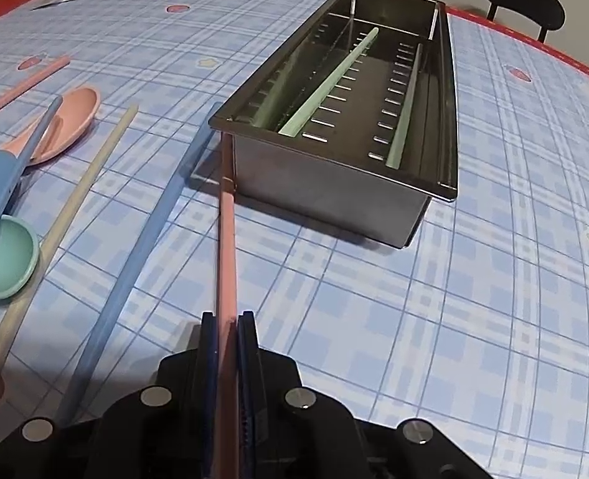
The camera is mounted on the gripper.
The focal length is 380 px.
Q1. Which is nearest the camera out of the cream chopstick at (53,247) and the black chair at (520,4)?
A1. cream chopstick

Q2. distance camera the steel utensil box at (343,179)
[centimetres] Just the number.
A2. 14.3

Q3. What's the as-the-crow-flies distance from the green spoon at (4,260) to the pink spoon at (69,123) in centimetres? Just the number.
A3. 9.2

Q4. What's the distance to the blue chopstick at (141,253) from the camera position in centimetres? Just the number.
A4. 14.6

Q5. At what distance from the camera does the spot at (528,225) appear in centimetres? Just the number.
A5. 18.1

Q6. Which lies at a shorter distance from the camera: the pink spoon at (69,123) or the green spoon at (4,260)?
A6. green spoon

